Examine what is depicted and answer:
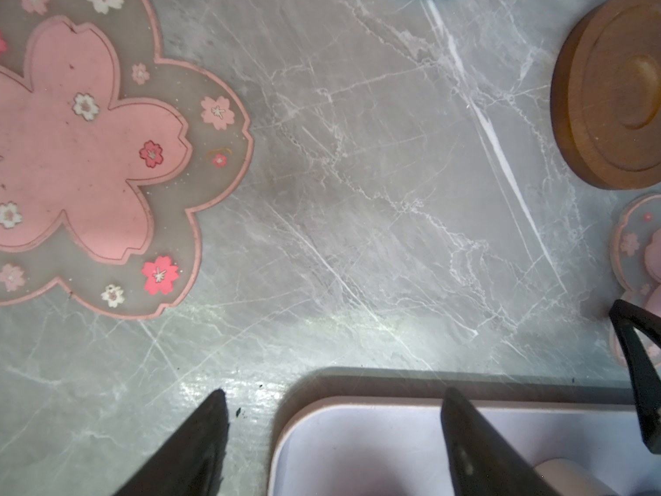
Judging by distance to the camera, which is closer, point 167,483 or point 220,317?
point 167,483

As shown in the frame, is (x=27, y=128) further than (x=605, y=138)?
No

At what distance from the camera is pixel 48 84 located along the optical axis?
0.129 metres

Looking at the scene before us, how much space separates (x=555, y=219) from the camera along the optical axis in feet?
0.609

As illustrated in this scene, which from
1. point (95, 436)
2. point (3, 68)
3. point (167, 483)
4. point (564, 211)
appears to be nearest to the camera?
point (167, 483)

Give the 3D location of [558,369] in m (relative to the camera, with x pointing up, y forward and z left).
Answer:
(-0.079, 0.203, -0.159)

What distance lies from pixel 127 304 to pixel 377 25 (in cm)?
18.4

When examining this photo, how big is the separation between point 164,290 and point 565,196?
242 mm

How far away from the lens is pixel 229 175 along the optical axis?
0.148 m

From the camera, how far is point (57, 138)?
13.3cm

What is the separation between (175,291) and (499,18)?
0.740ft

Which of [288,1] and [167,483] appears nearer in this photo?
[167,483]

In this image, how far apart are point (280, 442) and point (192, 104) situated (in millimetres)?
166

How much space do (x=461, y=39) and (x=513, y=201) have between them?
9.3cm

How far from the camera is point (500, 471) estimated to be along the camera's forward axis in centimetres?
6.3

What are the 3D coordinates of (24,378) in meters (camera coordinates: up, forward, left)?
(-0.059, 0.147, 0.148)

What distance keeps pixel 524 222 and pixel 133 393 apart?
241mm

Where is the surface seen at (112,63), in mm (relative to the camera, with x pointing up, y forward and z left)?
(78, 132, 98)

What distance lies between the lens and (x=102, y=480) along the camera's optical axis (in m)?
0.161

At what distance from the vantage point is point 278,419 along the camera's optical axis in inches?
6.80

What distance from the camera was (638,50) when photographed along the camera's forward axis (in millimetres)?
172

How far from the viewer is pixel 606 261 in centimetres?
19.7

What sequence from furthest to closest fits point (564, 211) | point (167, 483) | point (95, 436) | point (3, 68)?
point (564, 211) > point (95, 436) > point (3, 68) > point (167, 483)
